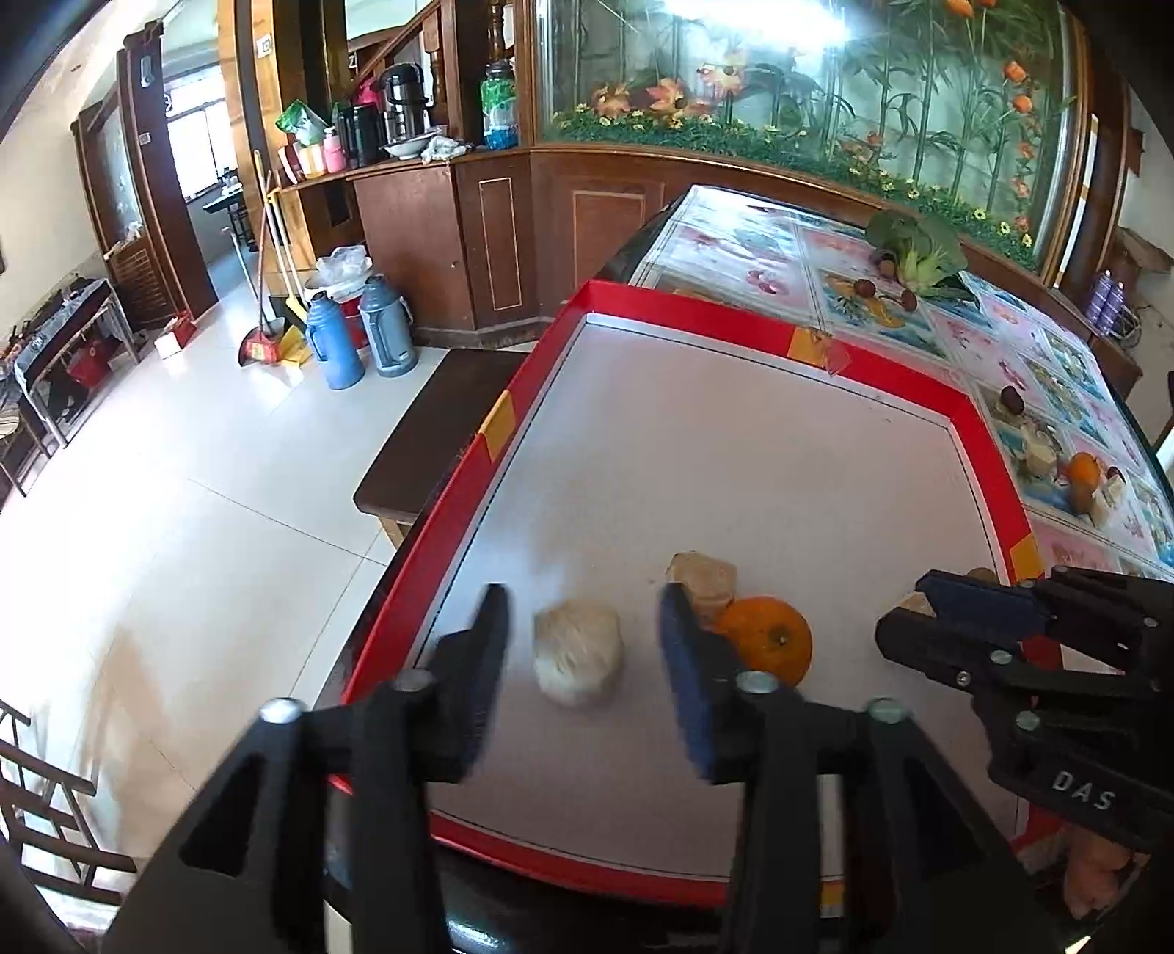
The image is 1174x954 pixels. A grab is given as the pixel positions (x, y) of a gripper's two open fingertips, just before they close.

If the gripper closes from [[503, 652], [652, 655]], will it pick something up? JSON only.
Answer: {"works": true}

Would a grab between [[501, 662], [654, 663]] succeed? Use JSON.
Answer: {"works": true}

